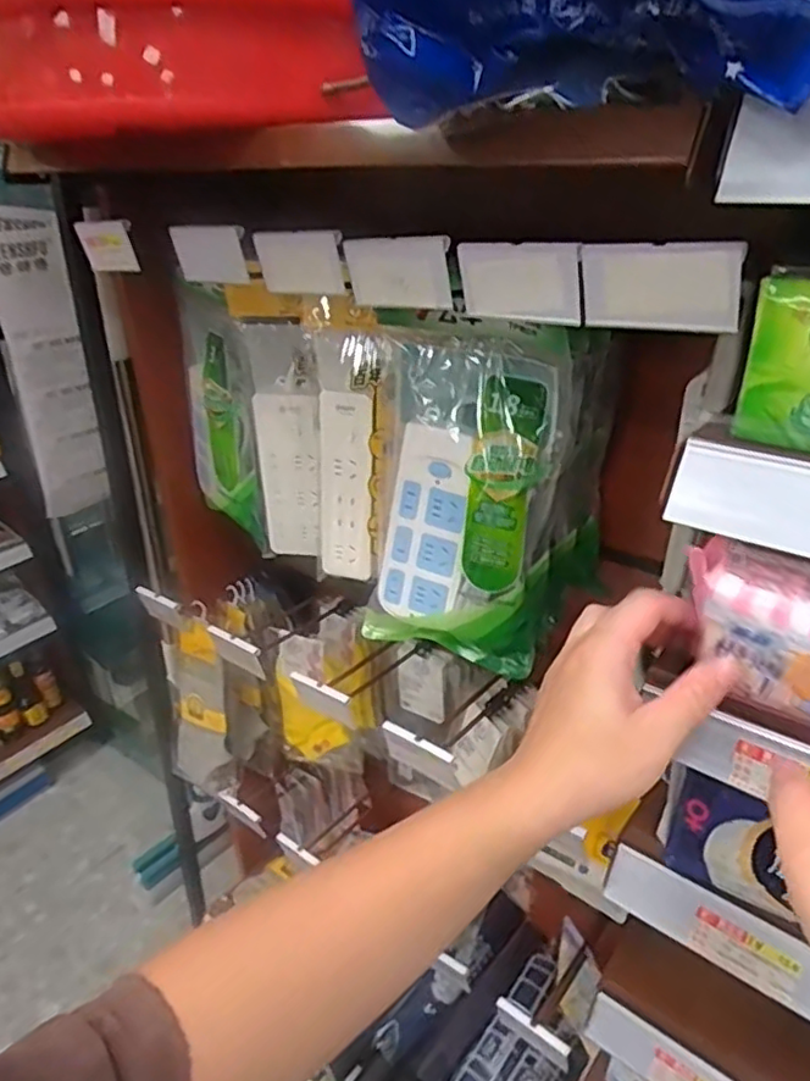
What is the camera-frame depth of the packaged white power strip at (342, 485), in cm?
67.4
